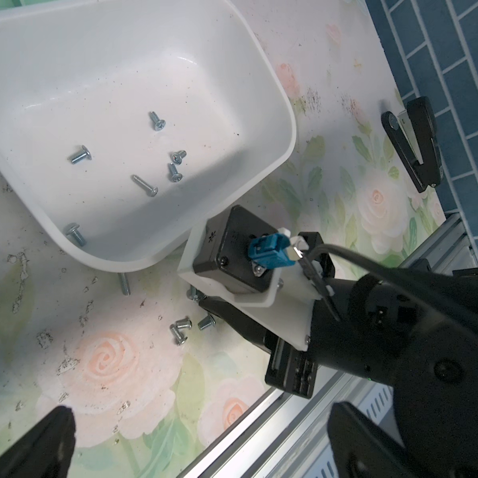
Query: Homework: given the wrist camera view, must the robot's hand move up or down to point directly at the screw at (x=151, y=190)?
Result: Up.
Query: Whether the screw at (x=151, y=190) is to the gripper's right.
Result: No.
Query: How much more must the gripper move forward for its fingers to be level with the screw at (x=151, y=190)?
Result: 7.2 inches.
